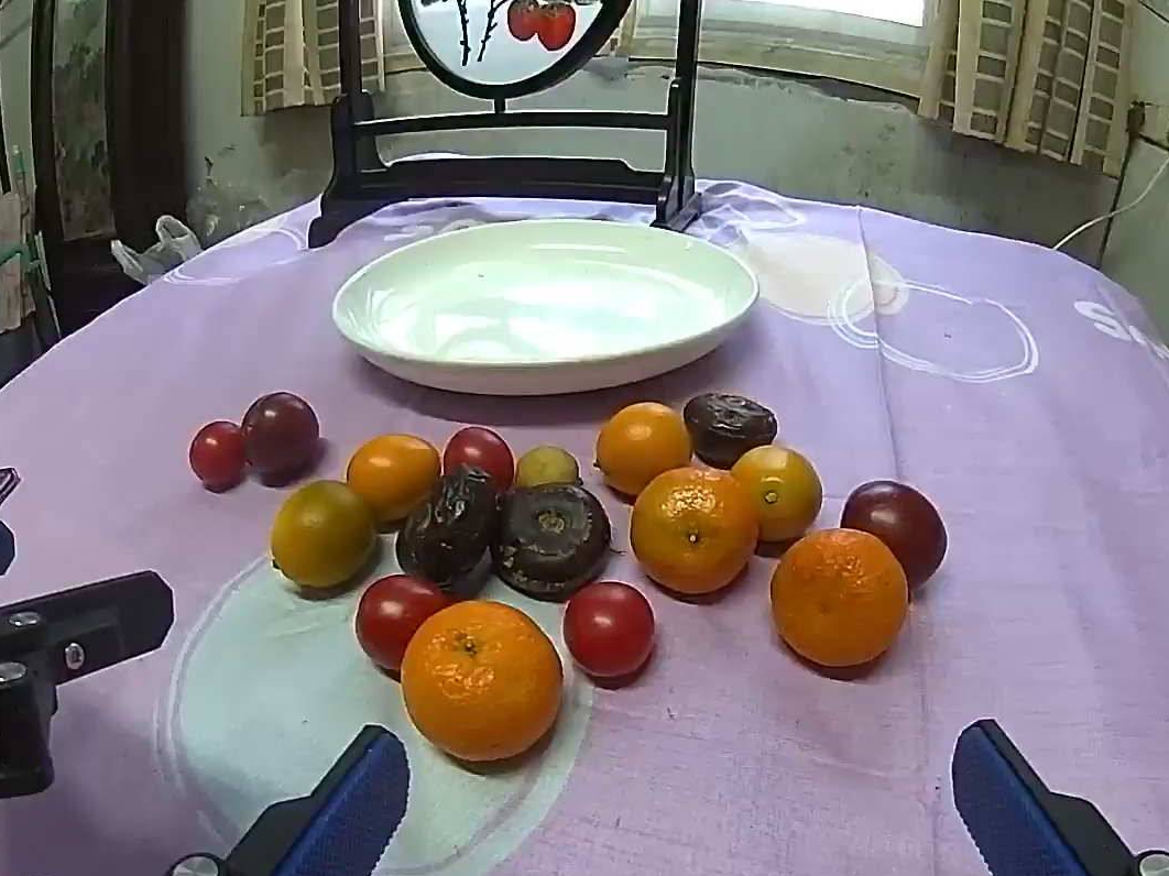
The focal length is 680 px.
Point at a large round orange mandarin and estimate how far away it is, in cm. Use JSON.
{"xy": [481, 675], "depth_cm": 16.9}
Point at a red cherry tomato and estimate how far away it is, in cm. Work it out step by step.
Location: (610, 625)
Edge pixels: (608, 582), (608, 679)
Span in the image = 679 - 582 = 97 px
Physical span ≈ 3.0 cm
Distance from the camera = focal length * physical span / span in the image = 680 * 3.0 / 97 = 21.0 cm
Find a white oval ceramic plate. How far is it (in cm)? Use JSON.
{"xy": [512, 307], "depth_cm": 41.0}
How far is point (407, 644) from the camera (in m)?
0.194
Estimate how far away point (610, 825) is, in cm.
17.3
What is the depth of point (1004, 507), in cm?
28.5
